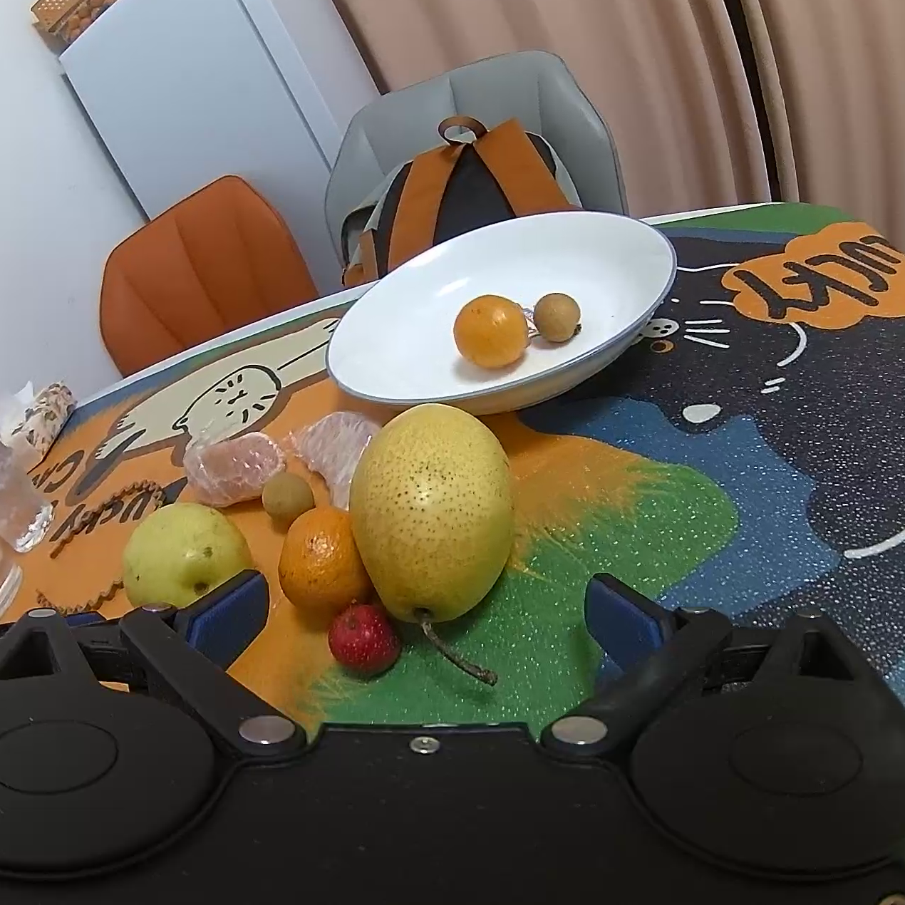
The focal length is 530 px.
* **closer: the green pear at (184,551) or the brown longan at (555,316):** the green pear
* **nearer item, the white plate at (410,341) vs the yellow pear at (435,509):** the yellow pear
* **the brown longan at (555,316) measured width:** 0.026m
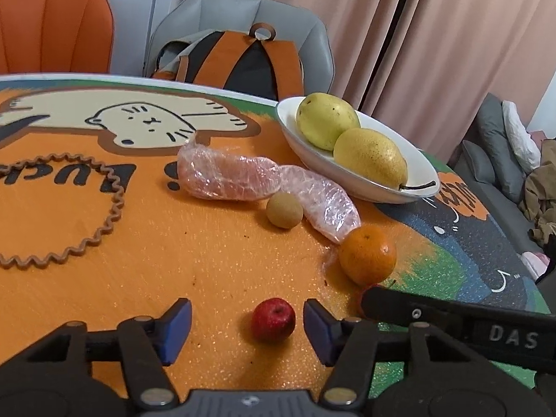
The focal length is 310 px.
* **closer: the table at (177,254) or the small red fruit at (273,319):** the small red fruit
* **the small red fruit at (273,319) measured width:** 0.024m
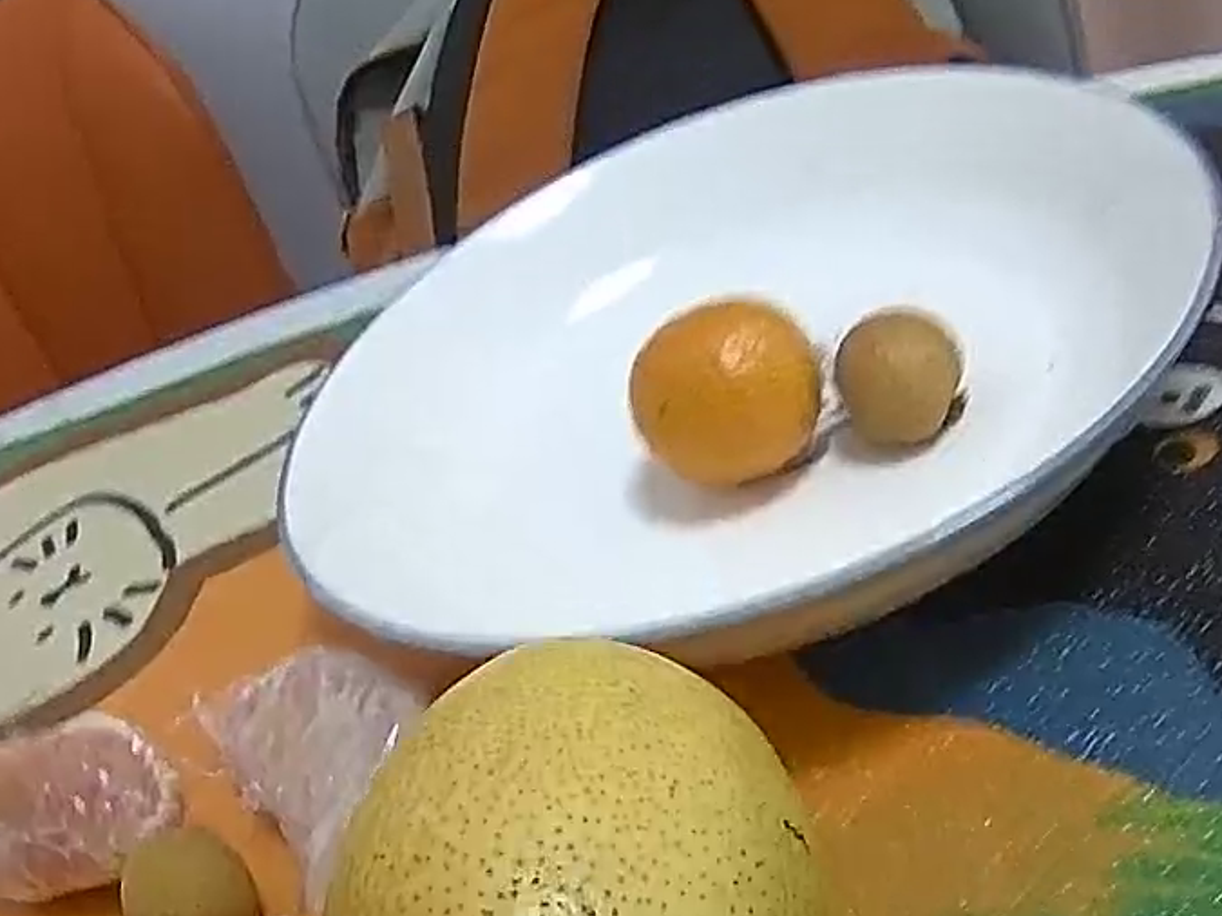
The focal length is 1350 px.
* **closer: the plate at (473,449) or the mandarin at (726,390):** the mandarin
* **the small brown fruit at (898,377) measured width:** 0.025m
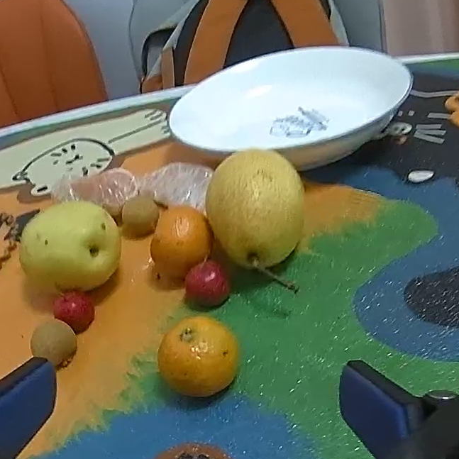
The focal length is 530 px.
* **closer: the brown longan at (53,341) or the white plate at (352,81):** the brown longan
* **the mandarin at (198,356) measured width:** 0.039m
